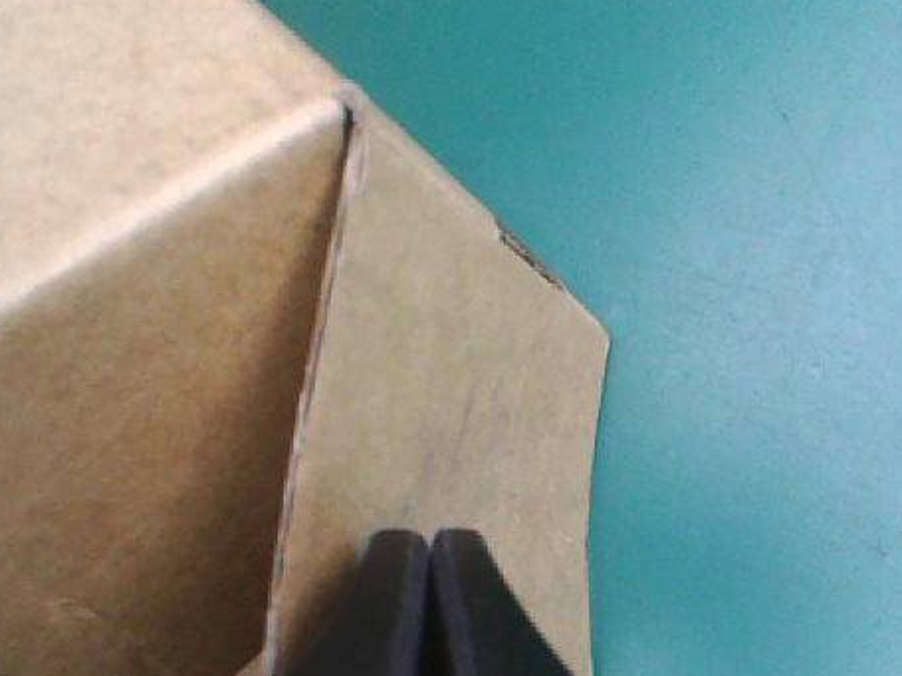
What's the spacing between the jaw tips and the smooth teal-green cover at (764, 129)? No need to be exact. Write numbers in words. Twenty centimetres
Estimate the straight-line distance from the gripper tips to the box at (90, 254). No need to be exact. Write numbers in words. Six centimetres
